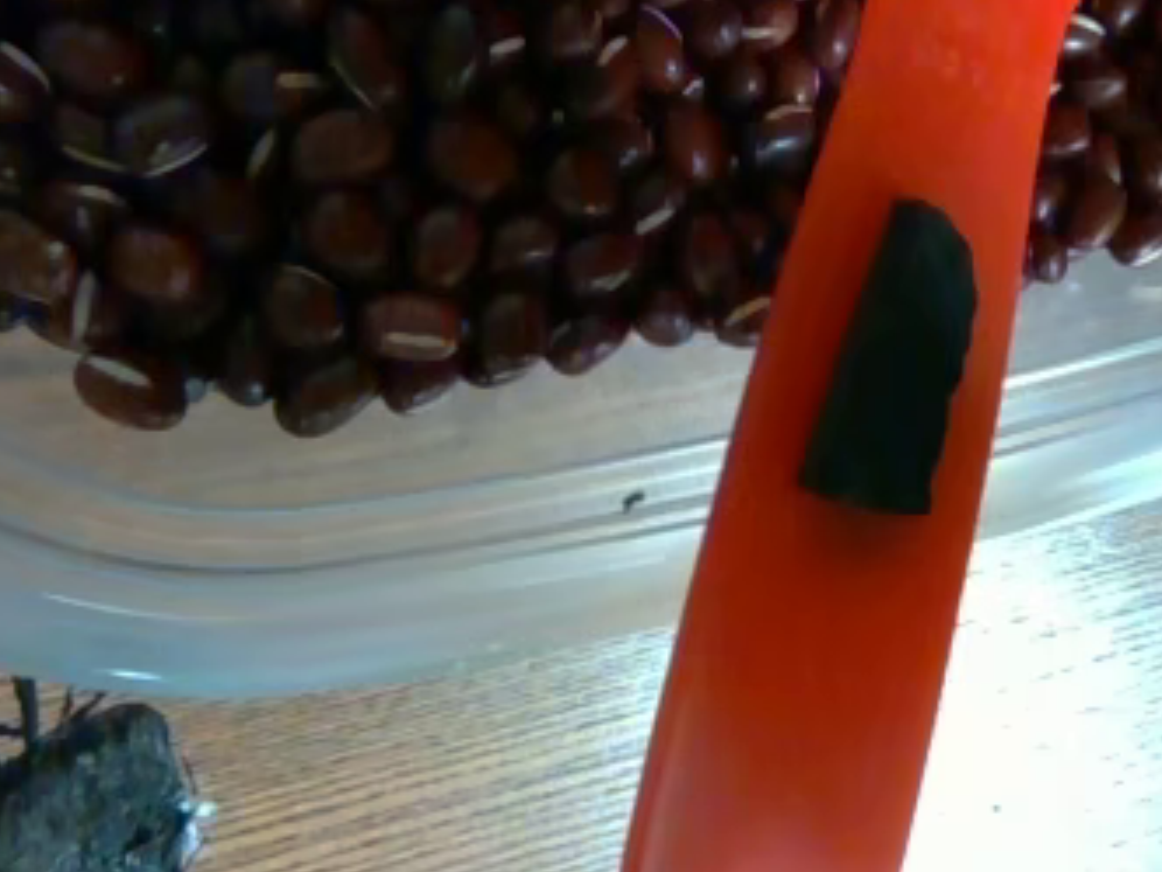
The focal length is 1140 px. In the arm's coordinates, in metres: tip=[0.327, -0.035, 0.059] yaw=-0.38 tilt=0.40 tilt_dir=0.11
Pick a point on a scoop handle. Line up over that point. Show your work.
Scoop handle: at (824, 600)
Going straight down, the gripper lands at: (736, 775)
Gap right in the image ≈ -0.001 m
Gap up in the image ≈ 0.025 m
Image right, in the arm's axes = (cos(yaw), sin(yaw)) = (cos(-0.38), sin(-0.38)) = (0.929, -0.371)
Image up, in the arm's axes = (-sin(yaw), cos(yaw)) = (0.371, 0.929)
Move = gap right · image right + gap up · image up = -0.001 · (0.929, -0.371) + 0.025 · (0.371, 0.929) = (0.008, 0.024) m
Goal = tip + move = (0.327, -0.035) + (0.008, 0.024) = (0.335, -0.011) m
Distance to move = √(0.008² + 0.024²) = 0.025 m
Lined up already (within 0.02 m)? 0.025 ≥ 0.02, so no
